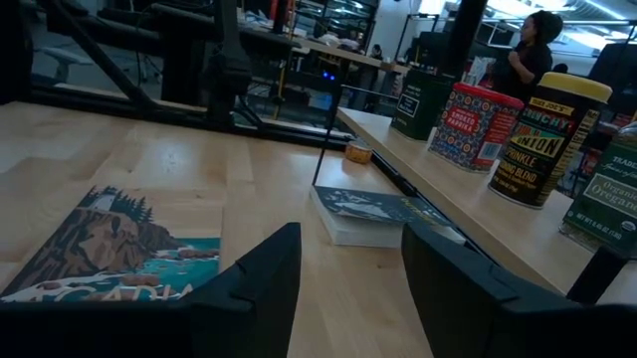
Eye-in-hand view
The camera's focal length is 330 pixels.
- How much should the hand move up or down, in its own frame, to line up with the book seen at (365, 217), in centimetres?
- Down by 15.4 cm
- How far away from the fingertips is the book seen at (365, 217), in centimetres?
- About 35.5 cm
